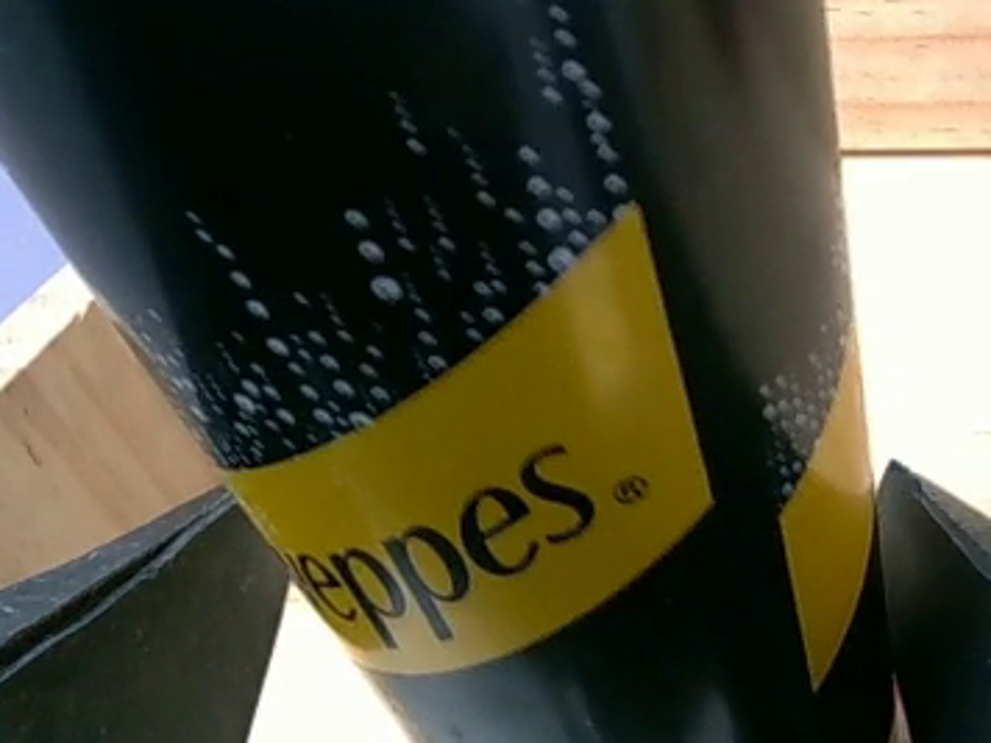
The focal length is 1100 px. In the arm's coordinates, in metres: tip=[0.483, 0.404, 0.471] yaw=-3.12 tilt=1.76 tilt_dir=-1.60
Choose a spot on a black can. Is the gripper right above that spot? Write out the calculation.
Black can: at (382, 32)
Where the gripper would land: (631, 627)
Offset right in the image ~ 0.014 m, after correcting for the viewing angle (in raw pixels, the point is left of the landing spot)
Offset up in the image ~ -0.045 m, after correcting for the viewing angle (in raw pixels, the point is above the landing spot)
Image right, in the arm's axes = (cos(yaw), sin(yaw)) = (cos(-3.12), sin(-3.12)) = (-1.000, -0.022)
Image up, in the arm's axes = (-sin(yaw), cos(yaw)) = (0.022, -1.000)
Move = offset right * image right + offset up * image up = 0.014 * (-1.000, -0.022) + (-0.045) * (0.022, -1.000) = (-0.015, 0.045) m
Goal = tip + move = (0.483, 0.404) + (-0.015, 0.045) = (0.468, 0.449) m
Distance to move = sqrt((-0.015)**2 + 0.045**2) = 0.047 m
Lined up (within 0.02 m)? 0.047 >= 0.02, so no
